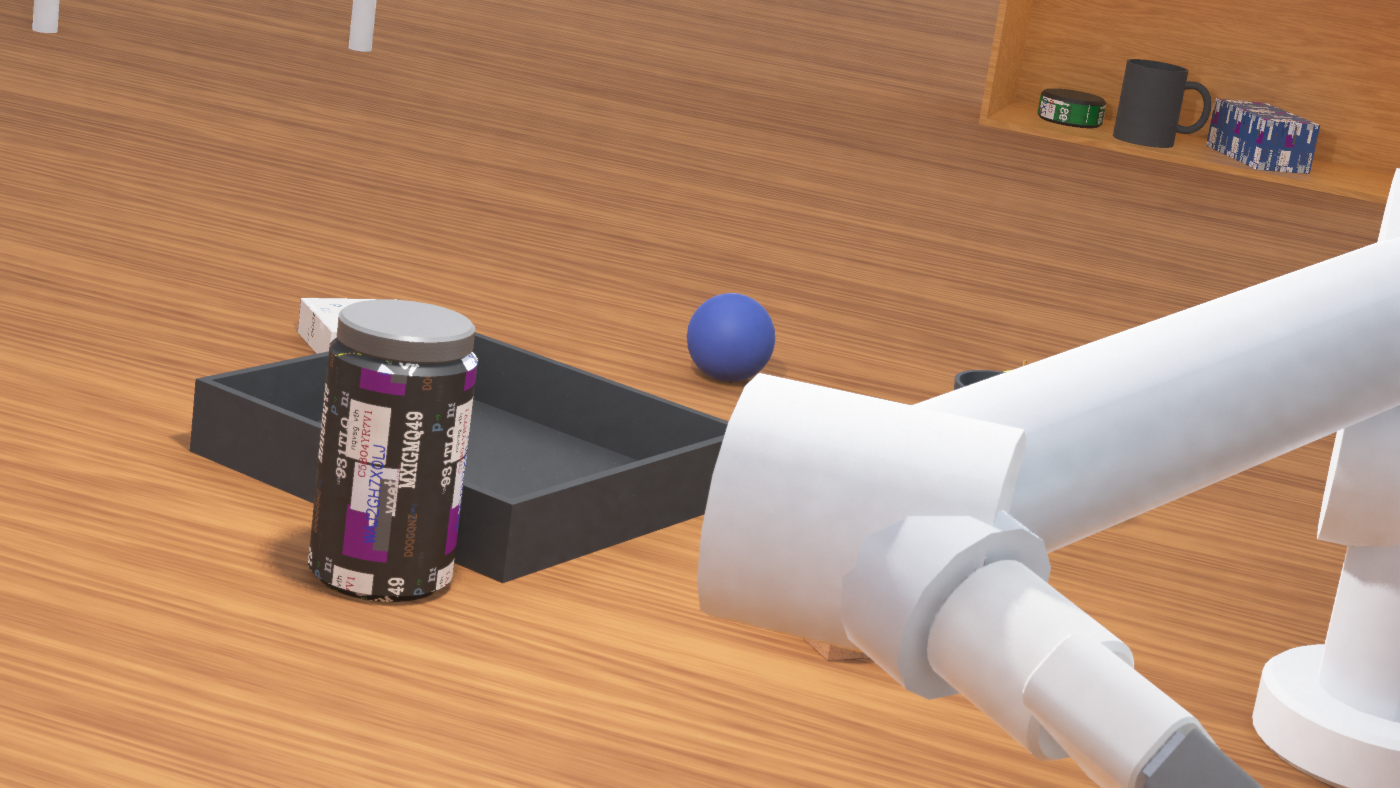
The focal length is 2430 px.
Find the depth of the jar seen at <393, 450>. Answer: 1.30 m.
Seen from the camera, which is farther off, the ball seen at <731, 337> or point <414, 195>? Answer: Point <414, 195>.
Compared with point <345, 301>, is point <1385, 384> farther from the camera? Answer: No.
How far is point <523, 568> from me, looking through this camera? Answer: 1.39 m.
